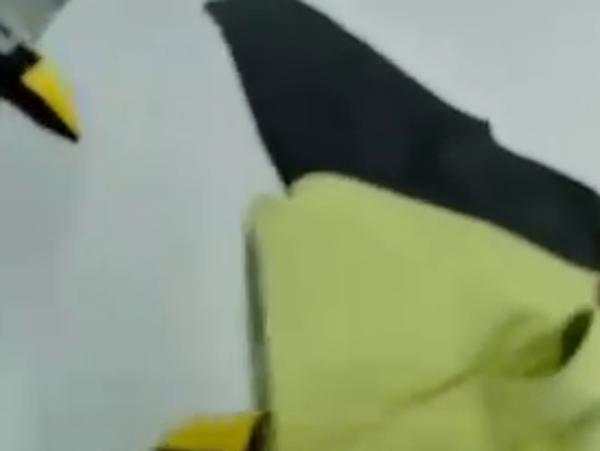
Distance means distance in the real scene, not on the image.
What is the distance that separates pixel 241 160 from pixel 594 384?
9.41 inches

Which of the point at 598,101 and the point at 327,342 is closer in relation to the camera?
the point at 327,342

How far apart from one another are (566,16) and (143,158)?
1.627 ft

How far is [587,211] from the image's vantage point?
0.241 m

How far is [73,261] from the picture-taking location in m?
0.255

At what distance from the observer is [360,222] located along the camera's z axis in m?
0.248

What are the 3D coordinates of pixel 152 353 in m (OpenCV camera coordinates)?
(-0.076, 0.062, 0.217)

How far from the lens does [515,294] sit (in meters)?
0.216

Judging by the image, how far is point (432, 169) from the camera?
27.6 centimetres

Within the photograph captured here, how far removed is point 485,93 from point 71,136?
30.3cm

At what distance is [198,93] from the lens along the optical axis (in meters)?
0.352

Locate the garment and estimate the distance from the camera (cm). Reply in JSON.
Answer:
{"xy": [441, 388], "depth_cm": 18.6}

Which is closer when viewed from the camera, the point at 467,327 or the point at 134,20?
the point at 467,327

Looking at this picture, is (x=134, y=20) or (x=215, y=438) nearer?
(x=215, y=438)

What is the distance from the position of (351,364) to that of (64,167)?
0.249 m

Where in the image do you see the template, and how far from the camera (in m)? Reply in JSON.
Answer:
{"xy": [373, 123], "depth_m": 0.310}

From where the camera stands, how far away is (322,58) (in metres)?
0.371

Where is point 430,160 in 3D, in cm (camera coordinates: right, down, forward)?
(8.2, -4.1, 28.2)

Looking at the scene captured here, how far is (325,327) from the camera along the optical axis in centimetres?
20.7
